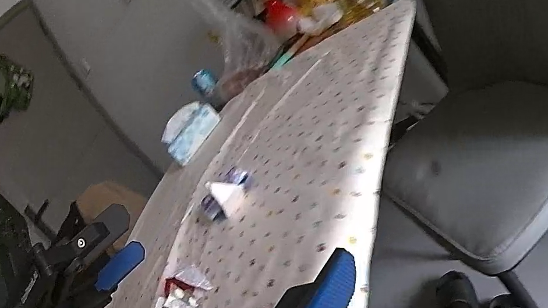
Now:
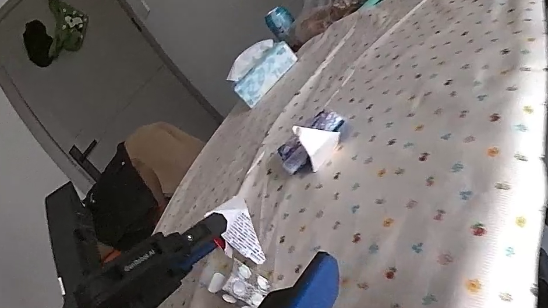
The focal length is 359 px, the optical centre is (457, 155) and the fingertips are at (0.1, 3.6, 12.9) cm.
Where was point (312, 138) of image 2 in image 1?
[222, 190]
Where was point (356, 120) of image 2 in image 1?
[257, 173]
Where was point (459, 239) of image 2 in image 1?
[309, 255]
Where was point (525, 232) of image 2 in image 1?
[356, 248]
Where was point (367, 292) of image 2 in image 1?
[257, 299]
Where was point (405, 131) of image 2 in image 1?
[287, 180]
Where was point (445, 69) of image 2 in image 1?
[318, 127]
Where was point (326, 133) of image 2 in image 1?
[233, 186]
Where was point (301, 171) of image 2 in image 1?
[218, 217]
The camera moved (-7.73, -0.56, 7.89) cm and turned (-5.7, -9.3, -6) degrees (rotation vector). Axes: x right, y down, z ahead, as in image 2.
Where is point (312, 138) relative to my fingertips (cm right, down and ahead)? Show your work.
Same point in image 1: (222, 190)
Lens distortion: too large to triangulate
Estimated depth ≈ 28.1 cm
Right of the camera ≈ -12.1 cm
Down from the camera ≈ -1.4 cm
From the fingertips = (right, down, depth) - fingertips = (-12.1, -1.4, 28.1) - (0.1, 3.6, 12.9) = (-12.2, -5.0, 15.2) cm
Between the fingers? no
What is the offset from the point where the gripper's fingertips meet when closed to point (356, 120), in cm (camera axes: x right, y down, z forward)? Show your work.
Same point in image 1: (257, 173)
Lens distortion: too large to triangulate
Estimated depth ≈ 34.2 cm
Right of the camera ≈ -10.0 cm
Down from the camera ≈ -3.5 cm
From the fingertips = (right, down, depth) - fingertips = (-10.0, -3.5, 34.2) - (0.1, 3.6, 12.9) = (-10.1, -7.1, 21.3) cm
Between the fingers? no
